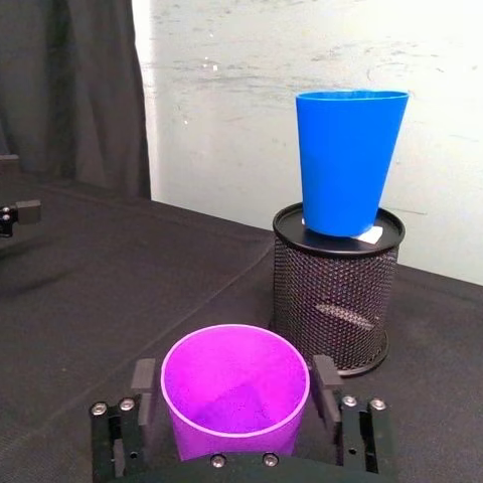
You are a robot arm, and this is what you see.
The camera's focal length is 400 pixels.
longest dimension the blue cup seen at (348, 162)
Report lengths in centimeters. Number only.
9.6
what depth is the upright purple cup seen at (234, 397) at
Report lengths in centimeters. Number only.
17.4
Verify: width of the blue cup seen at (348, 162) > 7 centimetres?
Nope.
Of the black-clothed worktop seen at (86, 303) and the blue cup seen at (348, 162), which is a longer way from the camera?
black-clothed worktop
